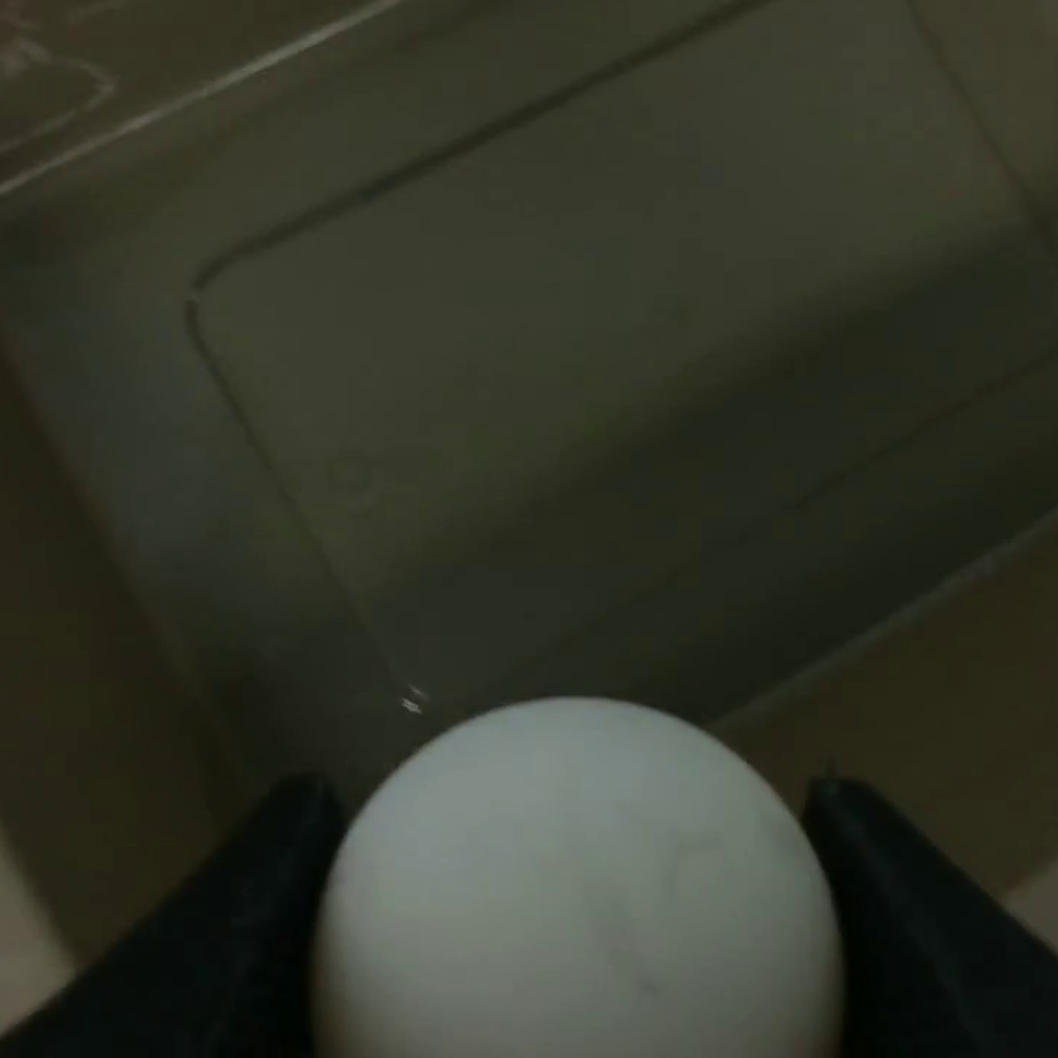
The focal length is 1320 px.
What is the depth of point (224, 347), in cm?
26.1
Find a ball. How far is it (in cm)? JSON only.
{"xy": [578, 913], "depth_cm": 8.7}
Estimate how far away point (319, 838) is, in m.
0.103
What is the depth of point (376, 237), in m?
0.269
